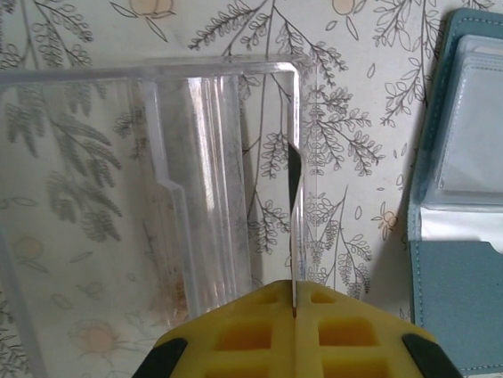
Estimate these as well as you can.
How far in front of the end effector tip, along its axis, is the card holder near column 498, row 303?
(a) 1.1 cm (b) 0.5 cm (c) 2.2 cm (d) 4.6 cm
d
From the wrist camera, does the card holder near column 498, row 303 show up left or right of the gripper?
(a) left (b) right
b
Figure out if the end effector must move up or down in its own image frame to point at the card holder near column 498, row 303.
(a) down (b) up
a
